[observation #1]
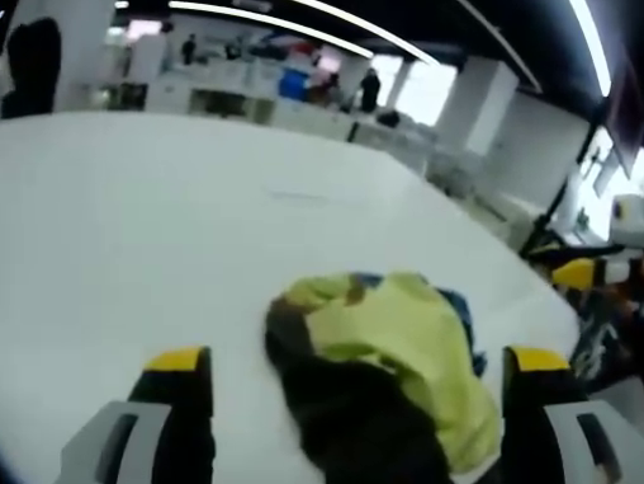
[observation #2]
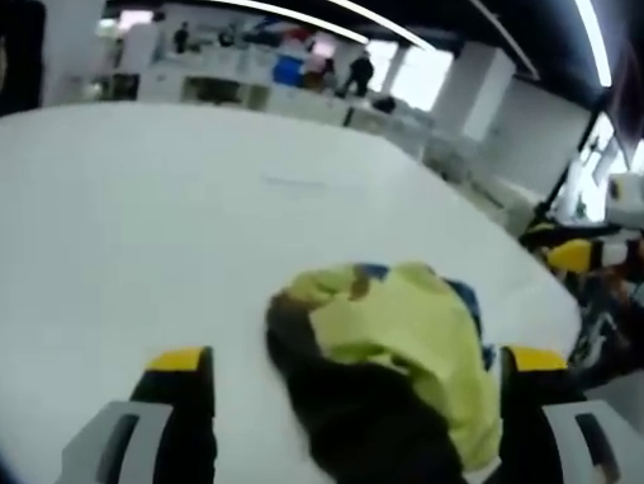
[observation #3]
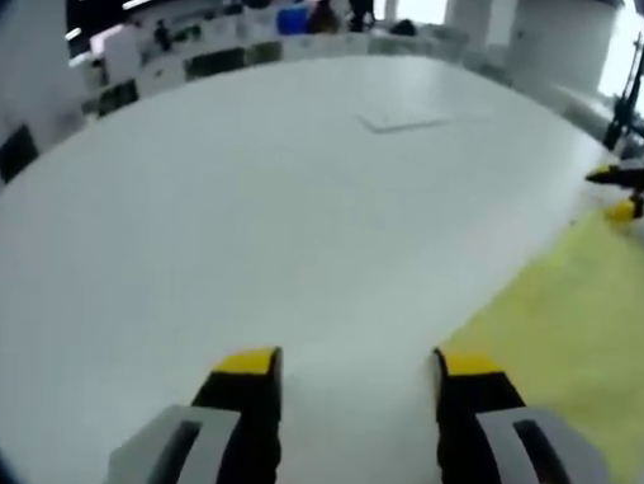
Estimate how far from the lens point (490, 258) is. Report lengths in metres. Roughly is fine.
0.19 meters

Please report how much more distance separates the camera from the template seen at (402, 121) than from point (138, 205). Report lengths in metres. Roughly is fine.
0.12 meters

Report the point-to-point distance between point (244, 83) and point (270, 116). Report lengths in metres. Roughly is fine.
0.27 meters

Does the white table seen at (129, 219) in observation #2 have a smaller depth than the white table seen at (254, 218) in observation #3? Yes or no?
no

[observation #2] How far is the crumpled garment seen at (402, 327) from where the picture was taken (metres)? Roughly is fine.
0.23 meters

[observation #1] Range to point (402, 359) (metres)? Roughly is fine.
0.21 meters

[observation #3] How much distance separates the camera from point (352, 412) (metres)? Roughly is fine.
0.12 meters

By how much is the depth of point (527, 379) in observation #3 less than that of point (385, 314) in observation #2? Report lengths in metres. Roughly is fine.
0.12 meters

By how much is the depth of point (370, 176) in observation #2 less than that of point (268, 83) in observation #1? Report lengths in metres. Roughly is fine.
1.39 meters

